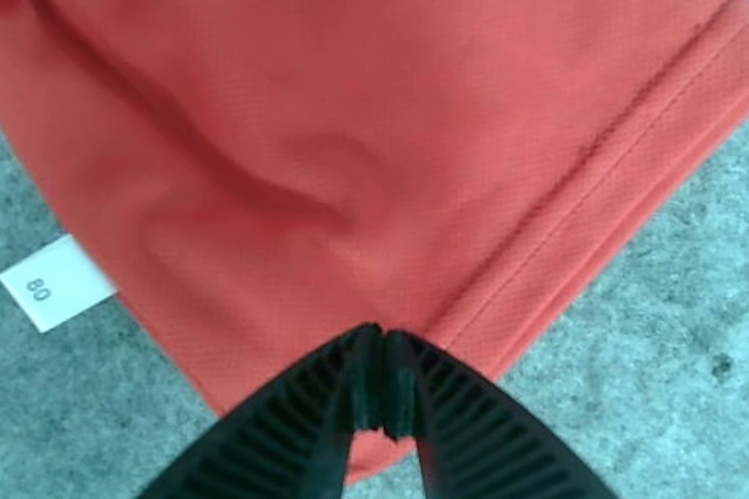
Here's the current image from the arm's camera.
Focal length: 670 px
The width of the white label is 2 cm.
